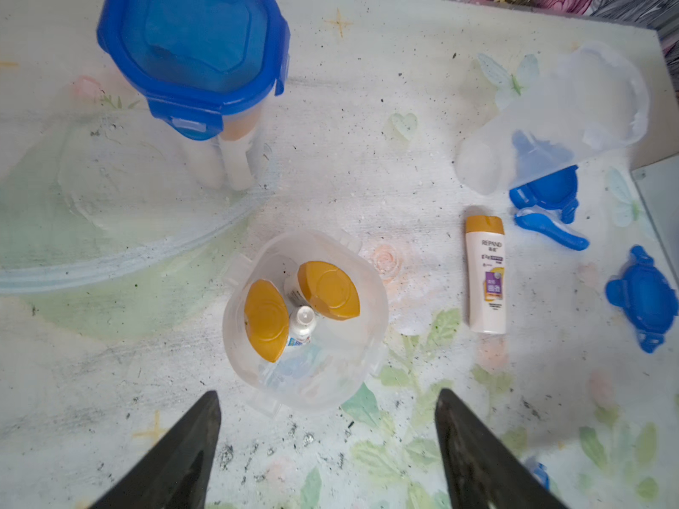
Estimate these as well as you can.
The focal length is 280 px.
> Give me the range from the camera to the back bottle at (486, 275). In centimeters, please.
30.5 cm
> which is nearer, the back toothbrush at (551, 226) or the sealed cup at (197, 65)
the sealed cup
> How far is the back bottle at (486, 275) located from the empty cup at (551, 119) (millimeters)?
143 mm
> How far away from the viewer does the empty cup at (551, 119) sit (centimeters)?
23.3 cm
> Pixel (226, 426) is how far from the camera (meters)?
0.244 m
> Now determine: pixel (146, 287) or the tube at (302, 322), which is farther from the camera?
pixel (146, 287)
